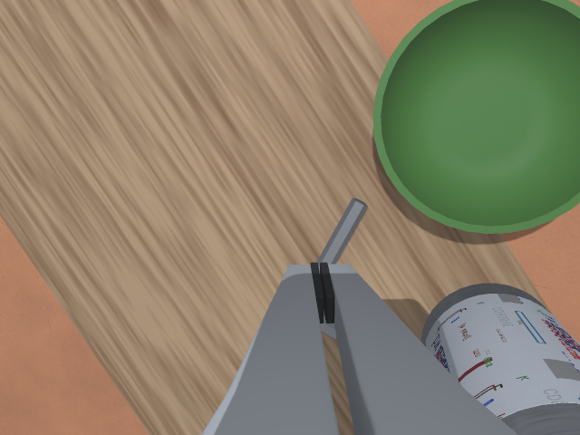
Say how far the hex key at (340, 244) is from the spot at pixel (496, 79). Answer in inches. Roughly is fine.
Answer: 4
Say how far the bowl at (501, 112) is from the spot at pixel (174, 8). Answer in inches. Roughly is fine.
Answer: 6
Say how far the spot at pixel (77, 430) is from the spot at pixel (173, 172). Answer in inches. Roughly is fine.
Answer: 6
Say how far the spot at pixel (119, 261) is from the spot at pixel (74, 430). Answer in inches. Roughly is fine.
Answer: 4
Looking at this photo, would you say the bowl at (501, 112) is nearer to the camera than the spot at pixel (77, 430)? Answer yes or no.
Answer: yes
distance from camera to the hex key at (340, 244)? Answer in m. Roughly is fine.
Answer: 0.23
